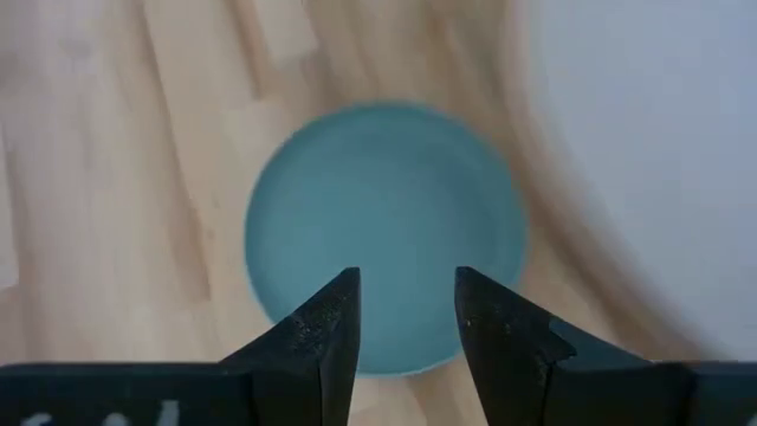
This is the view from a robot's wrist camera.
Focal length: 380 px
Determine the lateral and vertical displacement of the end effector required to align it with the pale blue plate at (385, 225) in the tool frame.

Left 0.4 centimetres / down 5.0 centimetres.

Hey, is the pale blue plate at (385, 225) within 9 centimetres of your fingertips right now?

No.

